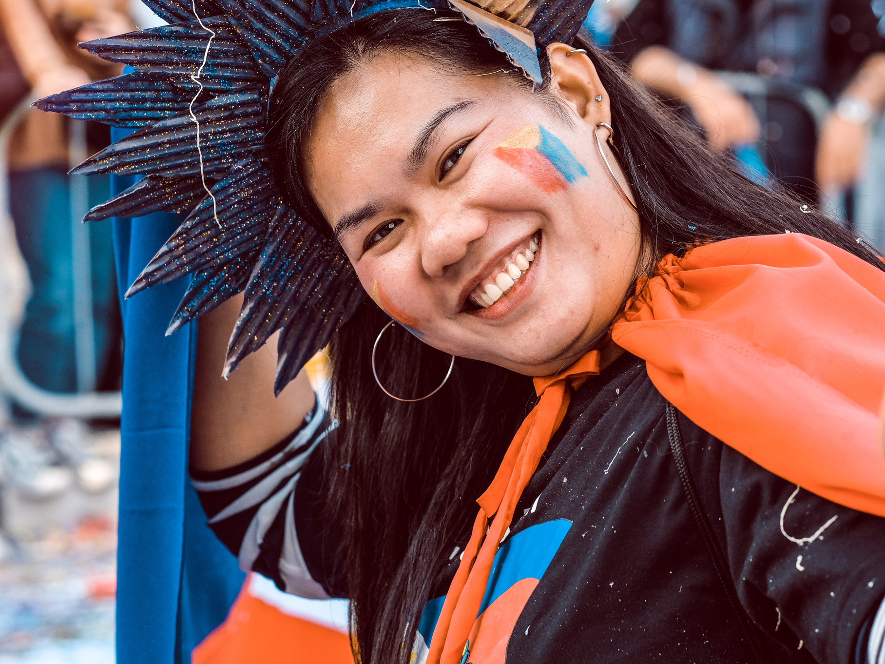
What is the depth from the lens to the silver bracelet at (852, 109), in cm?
715.0
